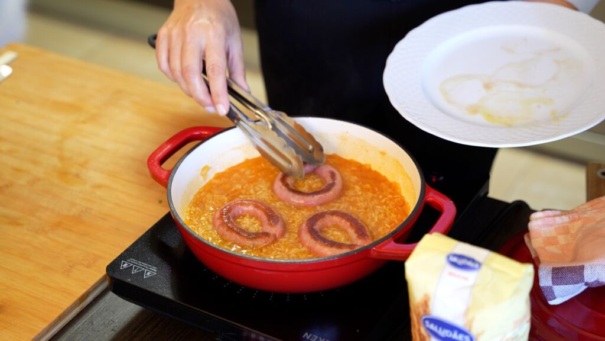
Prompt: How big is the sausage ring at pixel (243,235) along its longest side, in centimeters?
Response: Somewhere around 8.7 centimeters.

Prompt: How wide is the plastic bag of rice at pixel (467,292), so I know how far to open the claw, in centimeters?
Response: Somewhere near 11.6 centimeters.

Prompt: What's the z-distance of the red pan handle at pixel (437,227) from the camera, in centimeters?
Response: About 109.8 centimeters.

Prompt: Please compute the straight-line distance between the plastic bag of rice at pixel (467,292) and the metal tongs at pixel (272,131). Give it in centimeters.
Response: Best guess: 43.9 centimeters.

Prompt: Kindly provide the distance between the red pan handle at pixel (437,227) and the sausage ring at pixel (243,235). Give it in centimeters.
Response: Straight line: 22.7 centimeters.

